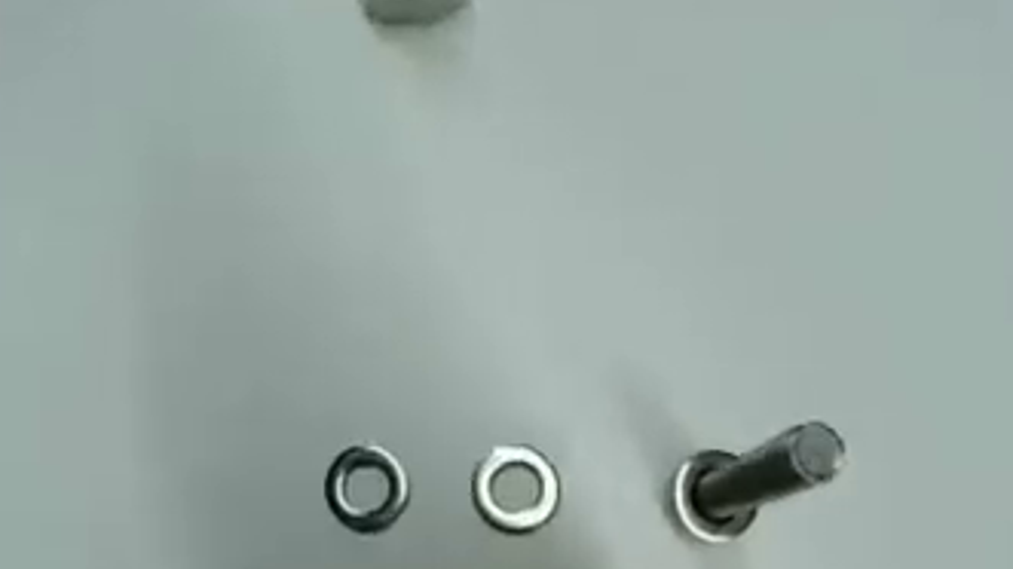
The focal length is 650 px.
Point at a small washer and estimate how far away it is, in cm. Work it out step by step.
Pixel: (509, 457)
Opposite edges: (472, 490), (558, 490)
Span in the image = 558 - 472 = 86 px
Actual span ≈ 1.9 cm
Distance = focal length · actual span / span in the image = 650 · 1.9 / 86 = 14.4 cm
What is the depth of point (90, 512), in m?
0.138
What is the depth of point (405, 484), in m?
0.141
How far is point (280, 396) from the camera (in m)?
0.148
